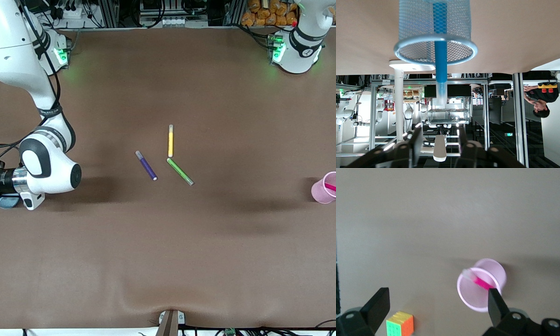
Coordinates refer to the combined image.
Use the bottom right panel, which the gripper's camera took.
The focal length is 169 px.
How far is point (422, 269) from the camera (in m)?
0.517
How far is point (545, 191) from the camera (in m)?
0.353
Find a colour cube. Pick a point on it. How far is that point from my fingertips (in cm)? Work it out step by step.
Where the fingertips would meet: at (438, 298), depth: about 16.4 cm
Colour cube: at (399, 324), depth: about 50.7 cm
Ahead = object depth - fingertip depth = 50.7 - 16.4 = 34.3 cm
Right of the fingertips: about -14.0 cm
Down from the fingertips: about 21.1 cm
Total distance = sqrt(ahead^2 + right^2 + down^2) = sqrt(34.3^2 + (-14.0)^2 + 21.1^2) = 42.6 cm
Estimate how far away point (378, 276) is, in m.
0.608
